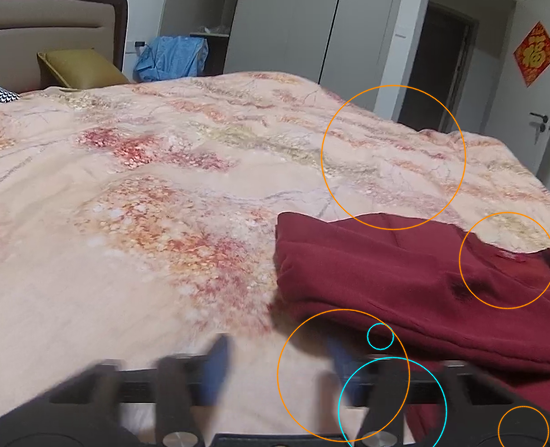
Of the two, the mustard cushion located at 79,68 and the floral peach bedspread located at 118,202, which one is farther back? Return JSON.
{"estimate": "mustard cushion"}
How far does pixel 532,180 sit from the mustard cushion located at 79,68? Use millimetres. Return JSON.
{"estimate_mm": 1844}
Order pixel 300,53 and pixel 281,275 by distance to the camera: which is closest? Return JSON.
{"estimate": "pixel 281,275"}
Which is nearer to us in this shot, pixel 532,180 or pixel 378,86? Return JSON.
{"estimate": "pixel 532,180"}
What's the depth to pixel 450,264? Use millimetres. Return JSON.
{"estimate_mm": 248}
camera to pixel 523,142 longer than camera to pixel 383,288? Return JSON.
{"estimate": true}
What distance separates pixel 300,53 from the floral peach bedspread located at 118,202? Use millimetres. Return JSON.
{"estimate_mm": 2672}
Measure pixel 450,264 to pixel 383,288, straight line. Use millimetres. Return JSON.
{"estimate_mm": 90}
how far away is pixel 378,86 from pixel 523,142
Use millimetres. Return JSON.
{"estimate_mm": 1231}
